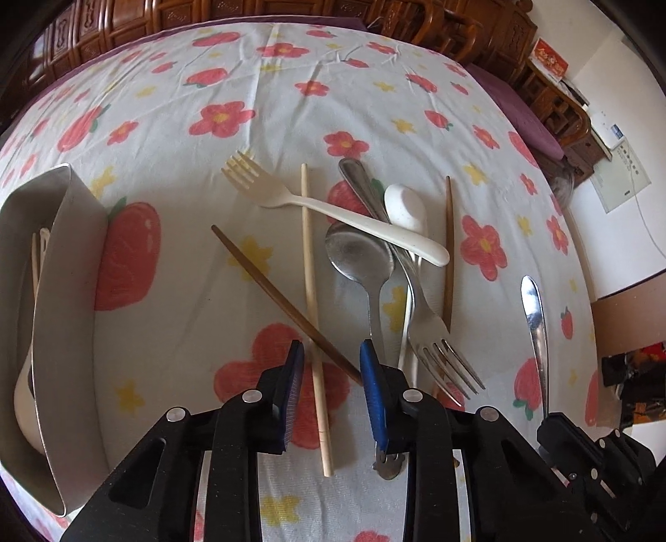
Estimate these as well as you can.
Find the depth of the spot at (332, 430).
a. 12.0 cm
b. 120.8 cm
c. 26.0 cm
d. 56.0 cm
-> a
Find the depth of the spot at (294, 189).
a. 32.7 cm
b. 7.7 cm
c. 15.9 cm
-> c
Find the depth of the spot at (139, 271).
a. 12.3 cm
b. 20.9 cm
-> a
Find the depth of the spot at (353, 65).
a. 75.8 cm
b. 23.8 cm
c. 42.5 cm
d. 135.5 cm
-> b
Find the depth of the spot at (520, 368).
a. 33.3 cm
b. 15.6 cm
-> b
Find the depth of the spot at (147, 135).
a. 8.5 cm
b. 15.1 cm
c. 4.7 cm
-> b
Estimate depth: the spot at (309, 76).
a. 21.0 cm
b. 43.0 cm
-> a
